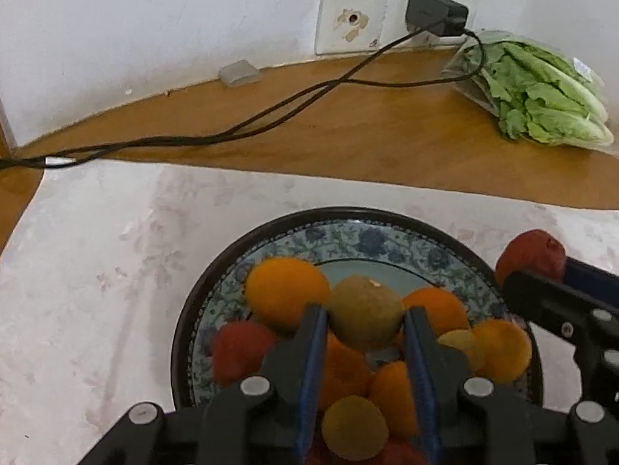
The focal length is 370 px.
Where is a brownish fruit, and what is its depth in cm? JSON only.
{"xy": [365, 307], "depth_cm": 11.8}
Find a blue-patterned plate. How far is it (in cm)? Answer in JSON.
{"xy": [402, 253], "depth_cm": 21.2}
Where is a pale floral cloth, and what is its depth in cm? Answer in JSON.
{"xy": [71, 326], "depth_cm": 14.5}
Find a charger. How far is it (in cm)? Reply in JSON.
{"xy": [445, 16], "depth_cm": 36.3}
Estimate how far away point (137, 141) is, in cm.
24.5
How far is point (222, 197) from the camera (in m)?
0.225
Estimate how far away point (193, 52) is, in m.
0.298
